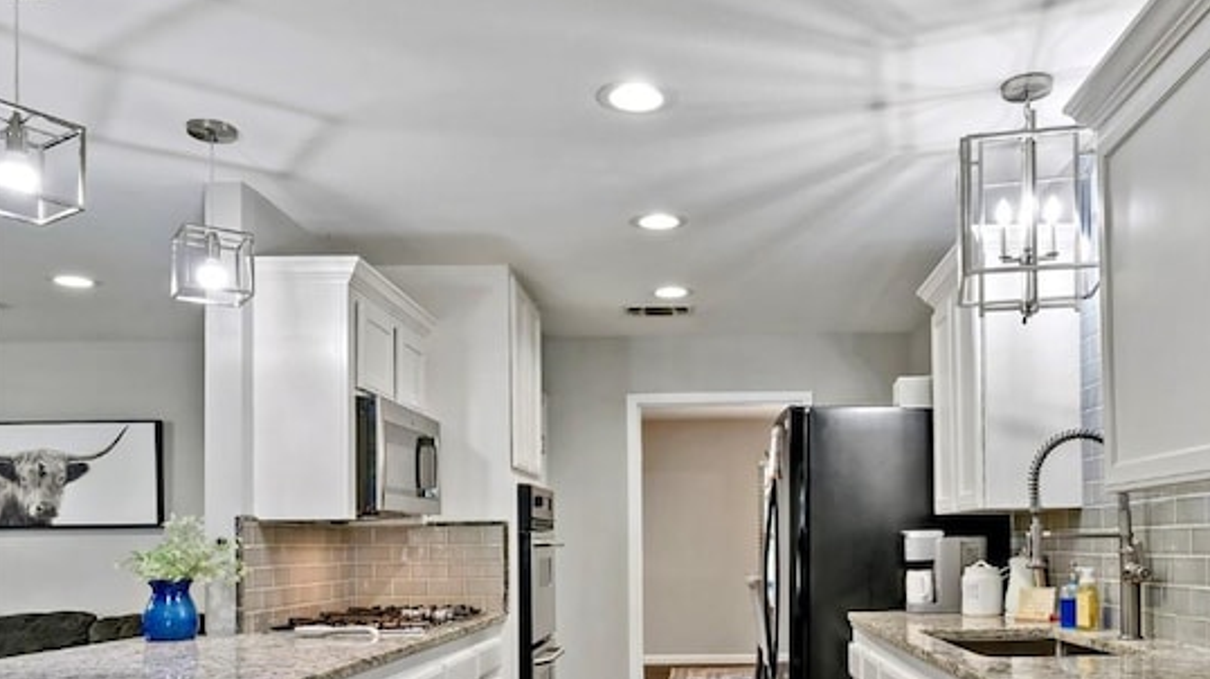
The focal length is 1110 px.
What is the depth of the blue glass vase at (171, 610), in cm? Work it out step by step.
Opposite edges: (172, 578), (171, 643)
Actual size ≈ 18.5 cm
Apparent size = sqrt((172 - 171)^2 + (643 - 578)^2) = 65 px
Distance from the camera = focal length * actual size / apparent size = 1110 * 18.5 / 65 = 315.9 cm
